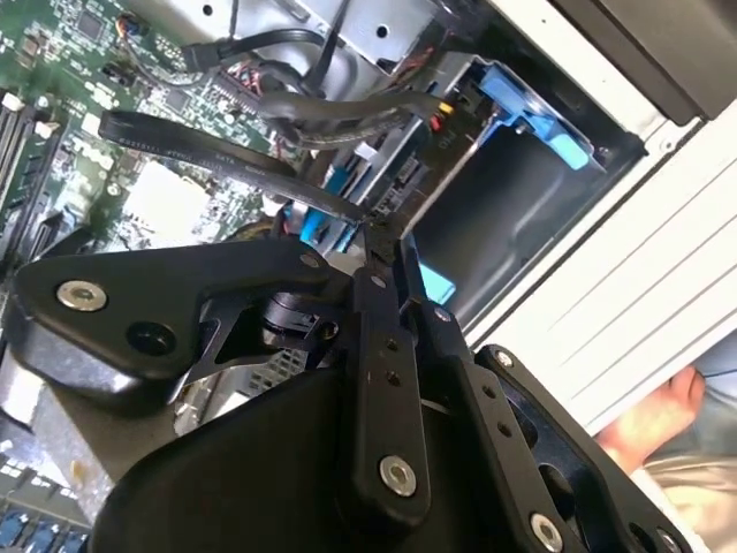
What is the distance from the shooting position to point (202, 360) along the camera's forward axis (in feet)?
0.293

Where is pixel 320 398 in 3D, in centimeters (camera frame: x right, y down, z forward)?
(-0.8, 2.2, 8.1)

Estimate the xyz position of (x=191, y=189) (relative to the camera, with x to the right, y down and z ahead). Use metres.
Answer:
(-0.119, -0.058, 0.308)

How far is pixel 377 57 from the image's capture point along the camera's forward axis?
20.4 centimetres

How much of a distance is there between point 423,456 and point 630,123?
0.137 metres

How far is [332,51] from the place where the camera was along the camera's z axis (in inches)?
8.00

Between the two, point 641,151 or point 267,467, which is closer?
point 267,467

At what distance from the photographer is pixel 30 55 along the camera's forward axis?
271mm

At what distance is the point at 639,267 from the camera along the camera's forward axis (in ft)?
1.196

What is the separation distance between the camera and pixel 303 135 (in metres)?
0.175

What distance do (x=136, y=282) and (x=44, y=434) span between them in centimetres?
2.6

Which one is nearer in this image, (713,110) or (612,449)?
(713,110)

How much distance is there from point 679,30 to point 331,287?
0.131 m

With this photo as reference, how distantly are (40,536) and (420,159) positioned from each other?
13.82 inches

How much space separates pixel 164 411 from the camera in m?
0.070

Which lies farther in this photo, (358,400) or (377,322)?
(377,322)

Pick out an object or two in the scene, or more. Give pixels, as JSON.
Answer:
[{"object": "black flat cable", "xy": [209, 143]}]

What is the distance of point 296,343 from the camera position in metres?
0.107
